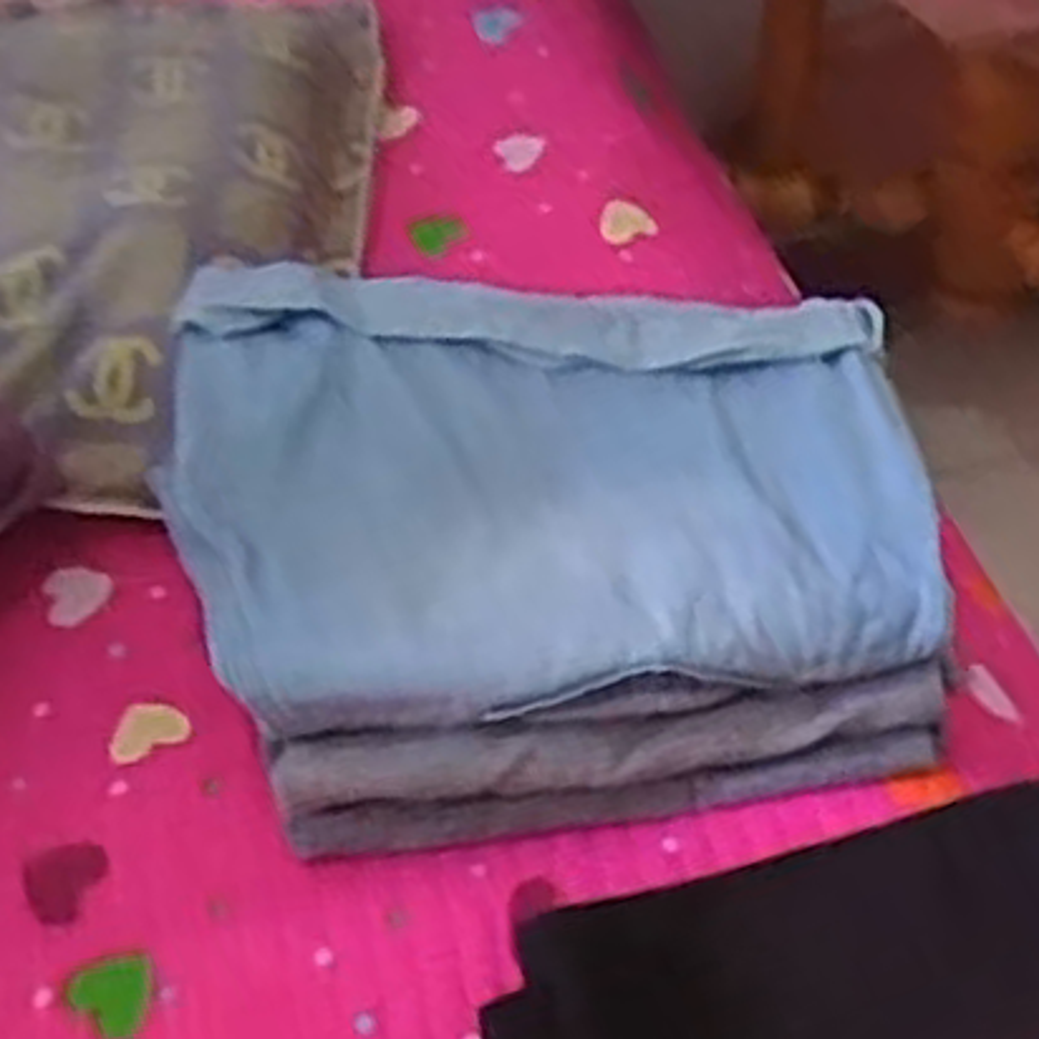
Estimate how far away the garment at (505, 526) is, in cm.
60.2
